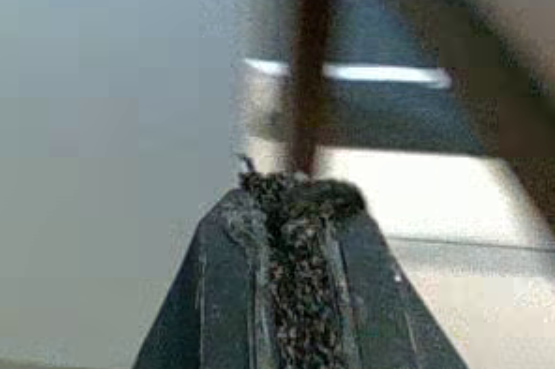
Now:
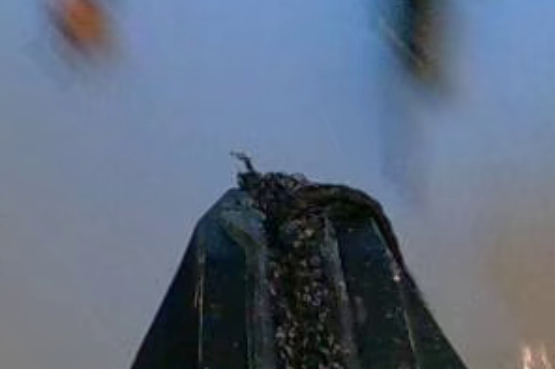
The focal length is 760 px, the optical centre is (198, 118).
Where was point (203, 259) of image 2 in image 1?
on the gripper
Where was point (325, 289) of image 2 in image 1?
on the gripper
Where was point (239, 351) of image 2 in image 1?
on the gripper
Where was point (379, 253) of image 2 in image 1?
on the gripper
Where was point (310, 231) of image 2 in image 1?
on the gripper
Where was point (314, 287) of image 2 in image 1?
on the gripper
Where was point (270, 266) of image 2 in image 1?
on the gripper
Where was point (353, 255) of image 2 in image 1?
on the gripper
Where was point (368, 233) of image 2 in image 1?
on the gripper
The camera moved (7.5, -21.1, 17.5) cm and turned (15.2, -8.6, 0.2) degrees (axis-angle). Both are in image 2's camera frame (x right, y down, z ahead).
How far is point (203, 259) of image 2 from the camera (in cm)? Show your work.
In image 1: it moves with the camera, so can't triangulate
Estimated depth: about 8.2 cm
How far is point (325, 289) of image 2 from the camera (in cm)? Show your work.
In image 1: it moves with the camera, so can't triangulate
Estimated depth: about 8.0 cm
